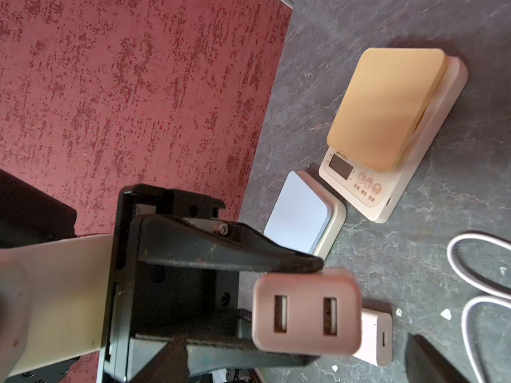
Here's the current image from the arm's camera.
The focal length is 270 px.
<question>Looking at this picture, how long is the pinkish-white charger adapter at (307, 307)? Reply in plain English.</question>
<answer>Around 3.9 centimetres long.</answer>
<question>What's the z-distance of the pinkish-white charger adapter at (307, 307) from the camera? Reply in plain English.</question>
<answer>9.6 centimetres, roughly.</answer>
